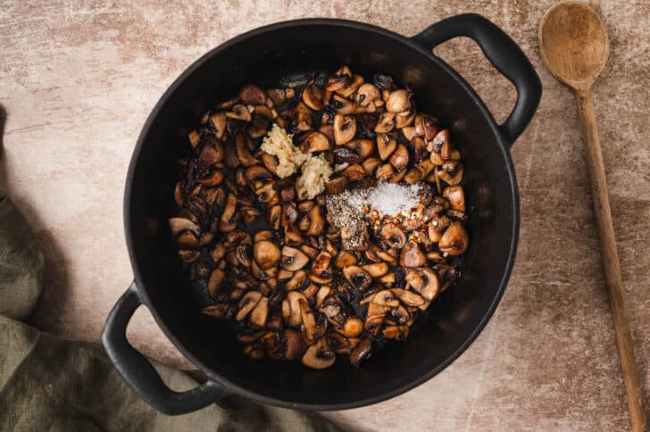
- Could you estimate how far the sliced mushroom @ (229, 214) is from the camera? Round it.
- 50 cm, roughly.
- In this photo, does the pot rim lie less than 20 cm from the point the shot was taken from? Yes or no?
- No.
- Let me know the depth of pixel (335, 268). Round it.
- Pixel (335, 268) sits about 51 cm away.
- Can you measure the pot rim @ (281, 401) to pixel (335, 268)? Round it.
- My estimate is 12 cm.
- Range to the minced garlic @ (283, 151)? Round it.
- Around 49 cm.
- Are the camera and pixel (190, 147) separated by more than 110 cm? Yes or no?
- No.
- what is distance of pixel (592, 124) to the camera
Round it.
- It's roughly 50 cm from the lens.
